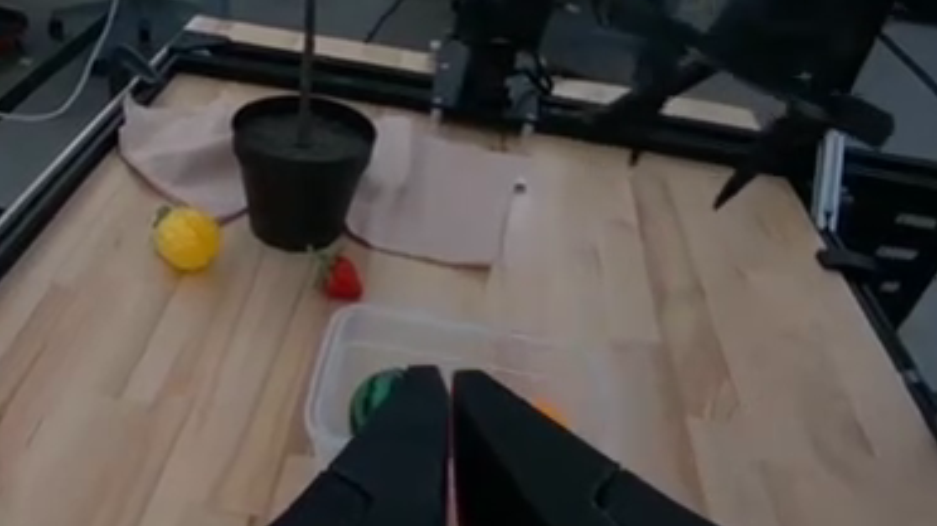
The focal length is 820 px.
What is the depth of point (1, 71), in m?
2.73
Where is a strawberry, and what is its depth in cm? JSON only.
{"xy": [338, 275], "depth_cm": 64.9}
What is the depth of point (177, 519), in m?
0.48
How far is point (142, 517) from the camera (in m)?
0.47
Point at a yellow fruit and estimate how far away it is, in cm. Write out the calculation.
Pixel: (182, 227)
Opposite edges: (154, 239), (217, 239)
Size in the image = 217 − 154 = 63 px
Real size ≈ 4.9 cm
Distance = focal length × real size ÷ size in the image = 820 × 4.9 ÷ 63 = 63.8 cm
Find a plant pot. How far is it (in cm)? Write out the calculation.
Pixel: (300, 179)
Opposite edges: (243, 173), (363, 173)
Size in the image = 363 − 243 = 120 px
Real size ≈ 9.8 cm
Distance = focal length × real size ÷ size in the image = 820 × 9.8 ÷ 120 = 67.0 cm
